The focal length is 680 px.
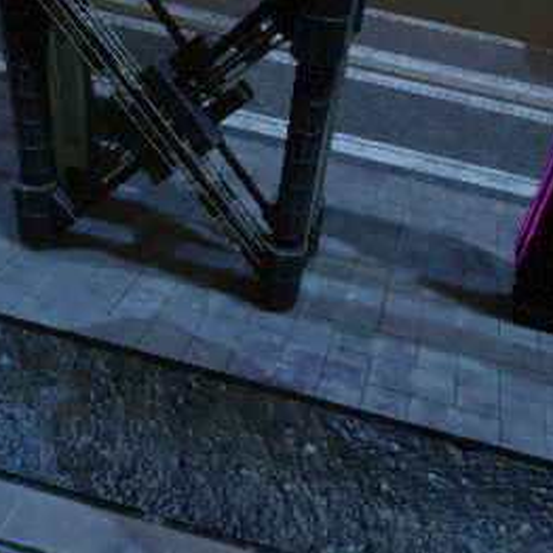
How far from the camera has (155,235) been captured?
7.74m

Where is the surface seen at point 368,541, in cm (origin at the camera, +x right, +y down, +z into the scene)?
(80, 233, 560)

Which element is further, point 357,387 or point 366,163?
point 366,163

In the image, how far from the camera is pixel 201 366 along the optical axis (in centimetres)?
600

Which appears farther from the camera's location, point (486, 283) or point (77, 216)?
point (486, 283)

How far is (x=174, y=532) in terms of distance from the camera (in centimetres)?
491

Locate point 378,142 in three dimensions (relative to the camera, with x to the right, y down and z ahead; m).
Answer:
(1.62, -2.01, 10.93)

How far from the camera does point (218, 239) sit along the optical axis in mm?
7855

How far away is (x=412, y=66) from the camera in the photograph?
14627mm

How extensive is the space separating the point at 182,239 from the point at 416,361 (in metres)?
3.00

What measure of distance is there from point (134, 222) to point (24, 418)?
2.68m

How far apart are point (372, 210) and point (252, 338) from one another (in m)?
3.29

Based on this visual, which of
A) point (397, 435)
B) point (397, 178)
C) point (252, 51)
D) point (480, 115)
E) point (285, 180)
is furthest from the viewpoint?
point (480, 115)

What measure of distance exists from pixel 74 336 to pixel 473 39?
14.3 metres

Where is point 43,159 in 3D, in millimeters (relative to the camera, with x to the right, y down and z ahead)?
(-2233, -1068, 6782)

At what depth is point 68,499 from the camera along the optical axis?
199 inches

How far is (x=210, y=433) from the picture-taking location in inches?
236

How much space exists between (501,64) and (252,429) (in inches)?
495

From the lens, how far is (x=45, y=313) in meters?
6.34

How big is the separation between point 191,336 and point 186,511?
1608 millimetres

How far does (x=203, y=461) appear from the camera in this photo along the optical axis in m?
5.94

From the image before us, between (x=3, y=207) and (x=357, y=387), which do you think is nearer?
(x=357, y=387)

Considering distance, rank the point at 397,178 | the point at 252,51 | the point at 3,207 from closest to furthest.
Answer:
the point at 252,51 < the point at 3,207 < the point at 397,178
